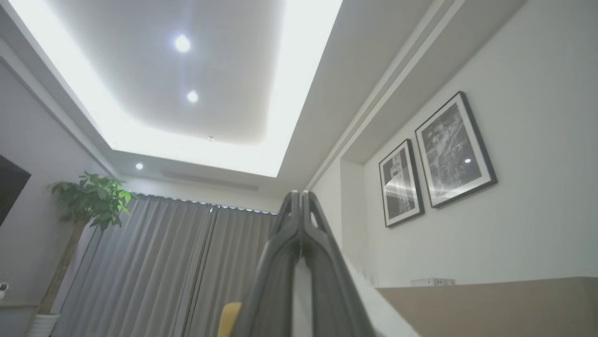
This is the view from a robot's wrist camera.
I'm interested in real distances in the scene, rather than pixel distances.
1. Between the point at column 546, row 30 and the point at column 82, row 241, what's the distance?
15.7ft
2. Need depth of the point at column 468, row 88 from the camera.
4.3ft
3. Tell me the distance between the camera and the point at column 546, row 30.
3.1ft
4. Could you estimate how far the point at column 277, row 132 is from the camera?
8.6ft
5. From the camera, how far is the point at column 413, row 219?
5.3ft
